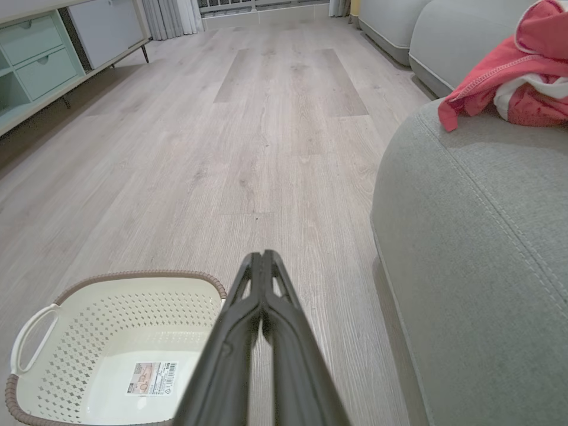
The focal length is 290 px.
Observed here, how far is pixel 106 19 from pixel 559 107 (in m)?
2.384

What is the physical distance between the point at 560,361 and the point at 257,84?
184.1 centimetres

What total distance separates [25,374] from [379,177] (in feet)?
2.106

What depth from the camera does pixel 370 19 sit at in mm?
2144

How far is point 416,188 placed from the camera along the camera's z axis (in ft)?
1.317

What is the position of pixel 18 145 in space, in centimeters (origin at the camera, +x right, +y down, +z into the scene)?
(-137.9, -35.4, 140.8)

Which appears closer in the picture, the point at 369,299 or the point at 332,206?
the point at 369,299

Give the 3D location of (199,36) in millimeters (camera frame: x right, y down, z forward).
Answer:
(-976, -2039, 3327)

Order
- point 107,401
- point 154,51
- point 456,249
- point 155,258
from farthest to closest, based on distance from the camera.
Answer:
point 154,51, point 155,258, point 107,401, point 456,249

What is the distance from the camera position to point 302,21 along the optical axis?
134.81 inches

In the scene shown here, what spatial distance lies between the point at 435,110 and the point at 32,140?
1.852 meters

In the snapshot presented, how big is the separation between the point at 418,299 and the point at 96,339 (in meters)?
0.549

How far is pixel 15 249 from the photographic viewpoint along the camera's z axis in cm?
80.2

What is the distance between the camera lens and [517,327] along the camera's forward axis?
23.1 centimetres

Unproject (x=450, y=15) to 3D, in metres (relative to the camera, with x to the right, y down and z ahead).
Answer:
(0.637, -0.755, 1.159)

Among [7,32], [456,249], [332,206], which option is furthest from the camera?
[7,32]

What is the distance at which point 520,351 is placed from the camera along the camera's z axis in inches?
8.82

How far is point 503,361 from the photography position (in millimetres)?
238

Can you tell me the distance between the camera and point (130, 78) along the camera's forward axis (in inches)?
86.02

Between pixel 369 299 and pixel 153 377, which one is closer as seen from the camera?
pixel 153 377

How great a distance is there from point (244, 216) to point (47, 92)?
1325 millimetres

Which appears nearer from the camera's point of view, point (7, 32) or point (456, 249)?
point (456, 249)

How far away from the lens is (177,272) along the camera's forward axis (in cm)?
49.2
